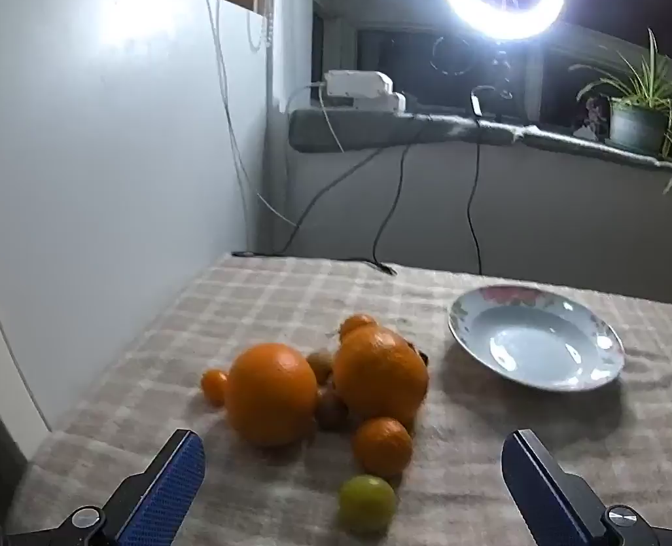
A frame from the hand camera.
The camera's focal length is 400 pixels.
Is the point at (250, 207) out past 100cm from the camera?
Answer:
no
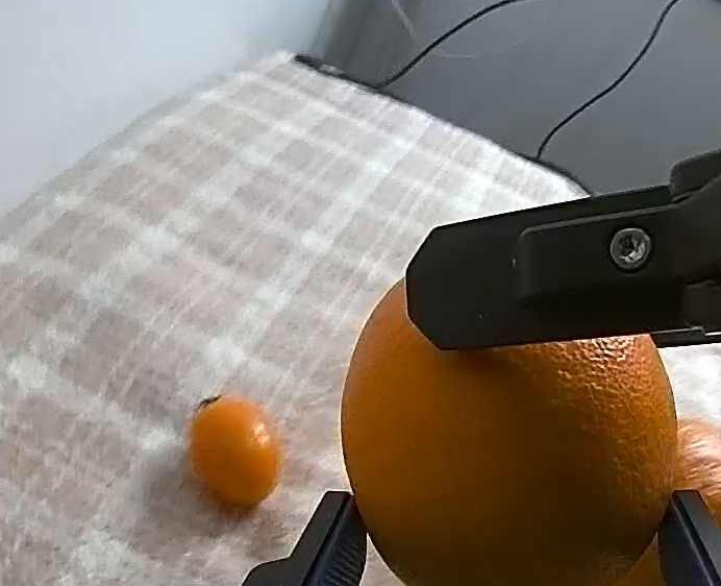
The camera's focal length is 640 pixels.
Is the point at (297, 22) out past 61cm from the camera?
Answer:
no
